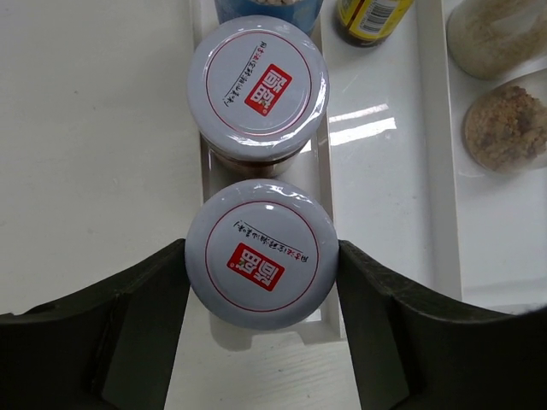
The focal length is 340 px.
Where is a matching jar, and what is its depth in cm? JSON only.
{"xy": [258, 85], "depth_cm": 13.9}
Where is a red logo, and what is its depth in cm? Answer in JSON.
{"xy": [261, 265], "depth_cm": 12.7}
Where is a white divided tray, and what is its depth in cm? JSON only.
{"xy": [376, 197], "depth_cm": 23.9}
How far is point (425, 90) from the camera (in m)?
0.241
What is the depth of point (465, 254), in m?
0.243
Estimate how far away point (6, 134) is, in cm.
22.3
